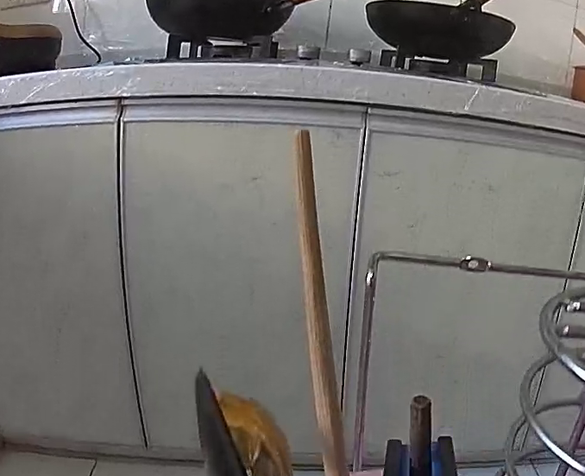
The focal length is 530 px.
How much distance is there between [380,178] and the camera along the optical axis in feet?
2.792

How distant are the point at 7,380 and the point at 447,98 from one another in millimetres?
1006

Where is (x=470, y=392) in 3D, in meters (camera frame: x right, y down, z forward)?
(0.345, 0.302, 0.970)

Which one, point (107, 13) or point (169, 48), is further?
point (107, 13)

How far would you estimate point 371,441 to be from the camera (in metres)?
1.009

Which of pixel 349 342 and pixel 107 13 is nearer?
pixel 349 342

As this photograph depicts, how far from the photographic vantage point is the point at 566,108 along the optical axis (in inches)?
31.09

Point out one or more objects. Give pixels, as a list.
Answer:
- brown chopstick (419, 428)
- stove (320, 56)

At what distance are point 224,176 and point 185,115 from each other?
0.119m

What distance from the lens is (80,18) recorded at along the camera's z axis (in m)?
1.313

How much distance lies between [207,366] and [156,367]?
0.100 metres

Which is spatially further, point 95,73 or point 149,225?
point 149,225

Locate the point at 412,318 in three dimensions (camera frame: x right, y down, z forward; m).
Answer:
(0.213, 0.142, 0.924)

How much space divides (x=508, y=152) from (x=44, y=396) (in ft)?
3.313

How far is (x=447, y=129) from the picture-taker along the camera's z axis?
82.2cm

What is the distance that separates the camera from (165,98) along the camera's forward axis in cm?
82.3

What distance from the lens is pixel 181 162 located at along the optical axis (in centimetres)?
85.1

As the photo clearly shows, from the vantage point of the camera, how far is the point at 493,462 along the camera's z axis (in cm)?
102.4
